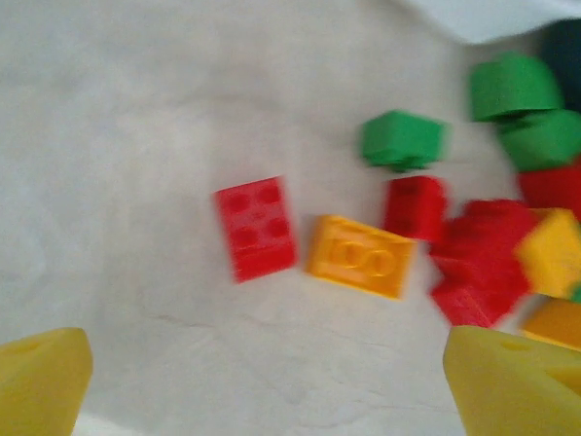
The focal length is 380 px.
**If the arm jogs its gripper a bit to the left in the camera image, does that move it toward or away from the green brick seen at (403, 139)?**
away from

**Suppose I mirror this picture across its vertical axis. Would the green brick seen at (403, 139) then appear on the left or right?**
left

